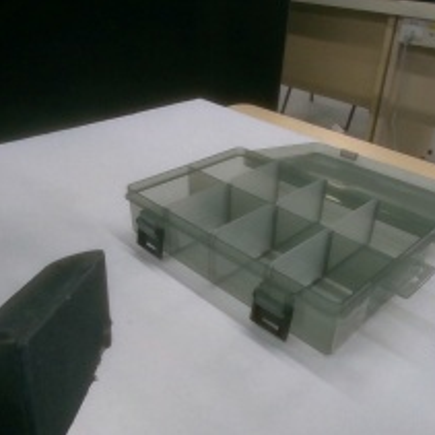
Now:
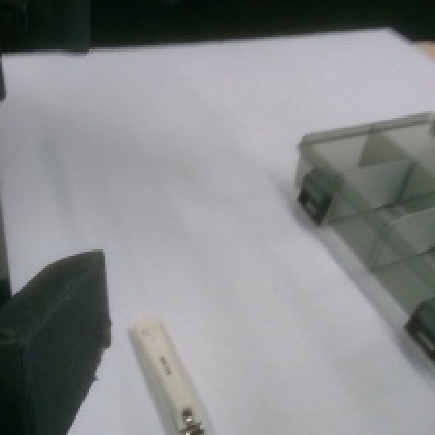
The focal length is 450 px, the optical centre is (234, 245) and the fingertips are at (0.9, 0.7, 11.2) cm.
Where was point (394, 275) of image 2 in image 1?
[236, 281]
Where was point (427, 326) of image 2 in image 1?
[267, 310]
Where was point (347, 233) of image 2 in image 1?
[188, 259]
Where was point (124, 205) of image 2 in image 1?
out of view
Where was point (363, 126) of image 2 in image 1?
[181, 168]
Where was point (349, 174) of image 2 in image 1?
[172, 206]
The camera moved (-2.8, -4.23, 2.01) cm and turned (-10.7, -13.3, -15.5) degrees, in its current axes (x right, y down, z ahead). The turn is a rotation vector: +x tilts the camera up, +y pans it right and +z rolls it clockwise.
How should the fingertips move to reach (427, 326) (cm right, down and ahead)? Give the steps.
Match in image 1: (267, 310)
Lens distortion: small
With the camera's turn undone = (267, 310) rotated by (10.7, 13.3, 15.5) degrees = (366, 248)
Shift in y = 248 - 326 = -78 px
Pixels from centre = 248 - 245 = 3 px
Depth = (focal length × move down - pixels from centre × move ahead) / shift = (450 × (-4.23) - 3 × 2.01) / (-78) = (-1903.5 - 6.03) / (-78) = -1909.53 / (-78) = 24.5 cm
Right of the camera = (x - centre x) × depth / focal length = (427 - 234) × 24.5 / 450 = 10.5 cm
Down from the camera = (y - centre y) × depth / focal length = (326 - 245) × 24.5 / 450 = 4.4 cm
From the fingertips = (right, down, depth) - fingertips = (10.5, 4.4, 24.5) - (0.9, 0.7, 11.2) = (9.6, 3.7, 13.3) cm
Between the fingers? no
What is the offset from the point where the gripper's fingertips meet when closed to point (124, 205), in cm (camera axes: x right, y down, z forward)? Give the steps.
Match in image 1: out of view, so can't triangulate
Estimated depth ≈ 31.1 cm
Right of the camera = (x - centre x) × depth / focal length = (124 - 234) × 31.1 / 450 = -7.6 cm
Down from the camera = (y - centre y) × depth / focal length = (205 - 245) × 31.1 / 450 = -2.8 cm
From the fingertips = (right, down, depth) - fingertips = (-7.6, -2.8, 31.1) - (0.9, 0.7, 11.2) = (-8.5, -3.5, 19.9) cm
Between the fingers? no
